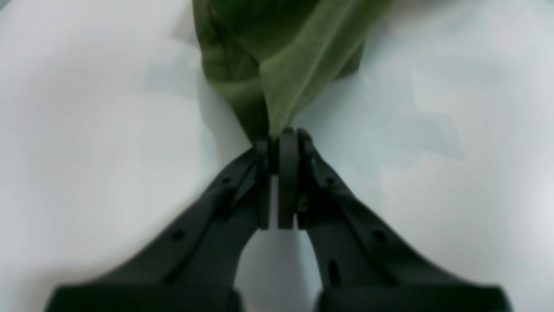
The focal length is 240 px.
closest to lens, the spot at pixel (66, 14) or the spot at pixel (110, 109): spot at pixel (110, 109)
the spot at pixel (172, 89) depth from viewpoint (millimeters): 163
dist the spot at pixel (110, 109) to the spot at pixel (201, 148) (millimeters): 85
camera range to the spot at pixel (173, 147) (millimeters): 143
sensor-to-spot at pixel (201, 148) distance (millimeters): 139
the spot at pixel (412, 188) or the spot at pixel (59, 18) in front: spot at pixel (412, 188)
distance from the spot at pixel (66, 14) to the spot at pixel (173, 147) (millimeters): 229
